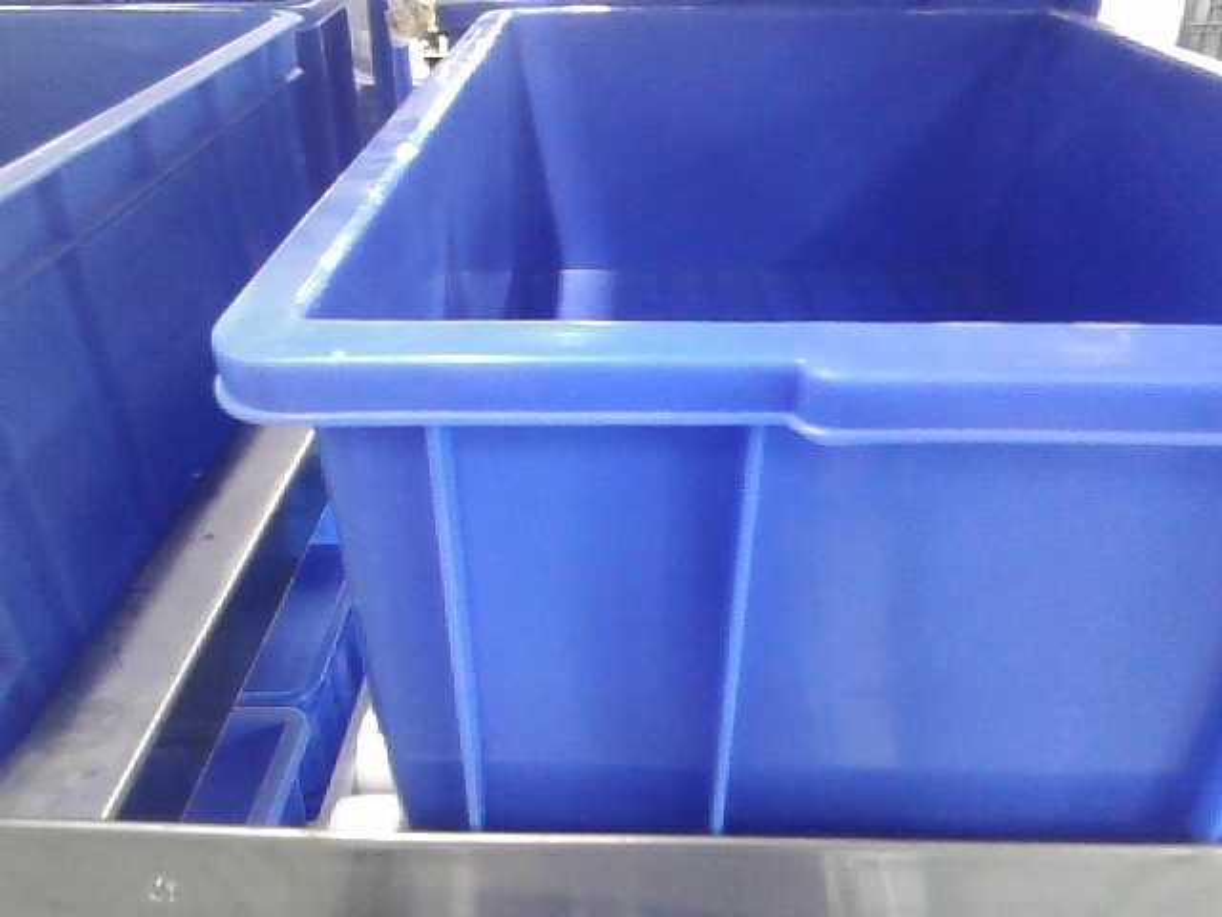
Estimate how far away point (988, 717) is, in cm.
24.9
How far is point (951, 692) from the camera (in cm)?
24.4
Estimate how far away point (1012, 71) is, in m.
0.589
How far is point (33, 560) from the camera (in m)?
0.307
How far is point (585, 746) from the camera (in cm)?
25.6
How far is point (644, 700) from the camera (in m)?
0.247
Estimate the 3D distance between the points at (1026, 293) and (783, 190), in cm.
16.6
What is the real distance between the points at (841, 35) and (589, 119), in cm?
16.4
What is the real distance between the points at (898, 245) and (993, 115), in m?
0.097
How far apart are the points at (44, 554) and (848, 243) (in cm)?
51.1
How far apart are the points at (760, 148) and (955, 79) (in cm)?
12.7
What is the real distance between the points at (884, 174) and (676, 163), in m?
0.137
